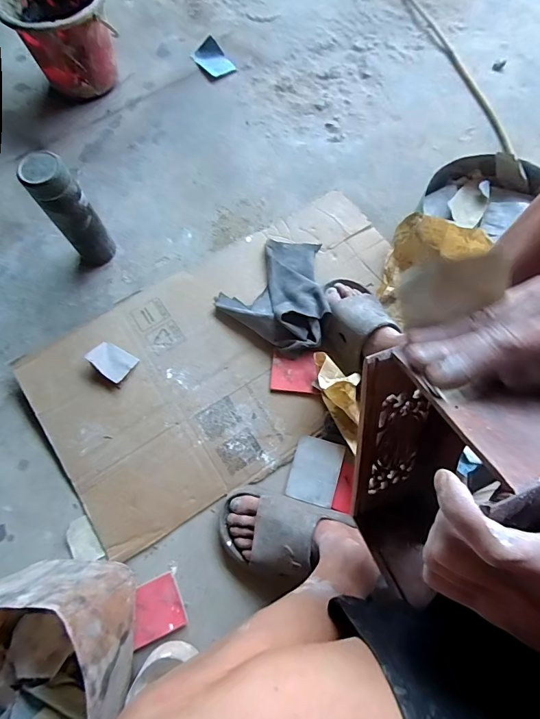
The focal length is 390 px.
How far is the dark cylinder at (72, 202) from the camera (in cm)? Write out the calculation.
Edge pixels: (27, 154), (110, 260)
True size ~ 23.3 cm
Size in pixels = sqrt((110 - 27)**2 + (260 - 154)**2) = 135 px
Depth = focal length * true size / size in pixels = 390 * 23.3 / 135 = 67.3 cm
